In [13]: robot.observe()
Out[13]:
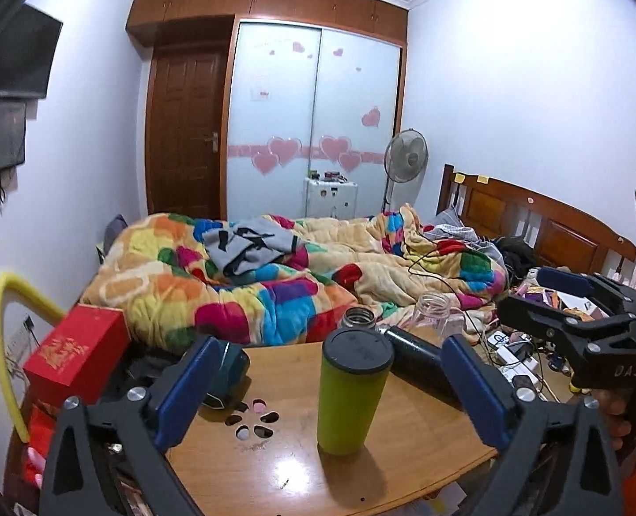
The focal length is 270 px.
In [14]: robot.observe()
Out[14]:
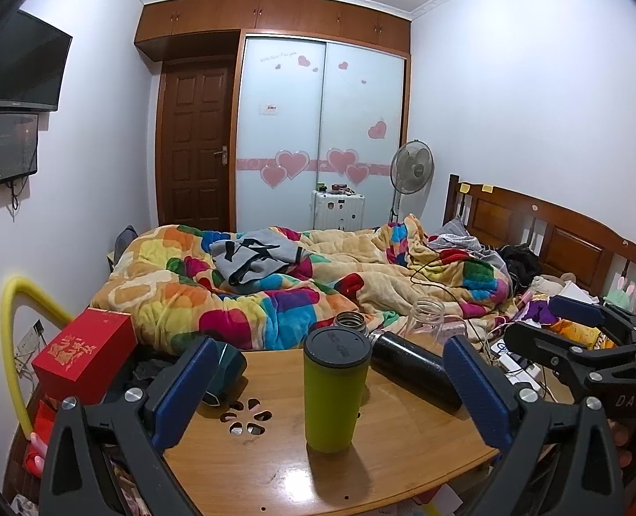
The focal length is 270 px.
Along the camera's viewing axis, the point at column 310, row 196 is 236 centimeters out.
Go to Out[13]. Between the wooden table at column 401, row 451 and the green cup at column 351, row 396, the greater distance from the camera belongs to the wooden table.
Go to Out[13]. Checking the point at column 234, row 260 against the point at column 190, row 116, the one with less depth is the point at column 234, row 260.
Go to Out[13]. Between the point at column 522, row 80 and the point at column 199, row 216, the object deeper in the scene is the point at column 199, row 216.
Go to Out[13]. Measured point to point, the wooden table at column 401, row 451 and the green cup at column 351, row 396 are 17 centimeters apart.
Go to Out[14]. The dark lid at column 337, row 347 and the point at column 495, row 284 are 86 centimeters apart.
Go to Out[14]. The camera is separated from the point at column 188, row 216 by 273 centimeters.
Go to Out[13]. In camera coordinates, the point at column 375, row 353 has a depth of 23 centimeters.
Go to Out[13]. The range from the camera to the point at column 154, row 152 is 232 centimeters.
